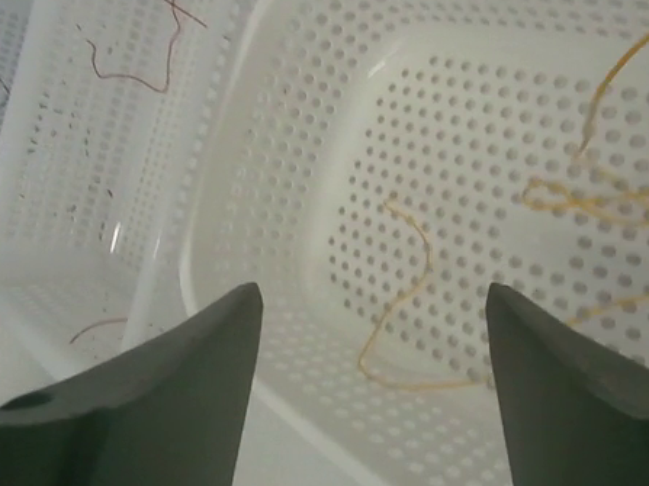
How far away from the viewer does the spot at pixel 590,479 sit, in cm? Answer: 7.6 cm, roughly.
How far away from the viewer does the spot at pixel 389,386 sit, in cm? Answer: 30.4 cm, roughly.
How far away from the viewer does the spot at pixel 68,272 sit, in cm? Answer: 54.1 cm, roughly.
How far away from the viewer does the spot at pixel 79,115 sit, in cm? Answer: 52.6 cm, roughly.
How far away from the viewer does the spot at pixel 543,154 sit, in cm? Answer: 28.7 cm, roughly.
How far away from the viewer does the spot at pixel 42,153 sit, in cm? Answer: 51.8 cm, roughly.
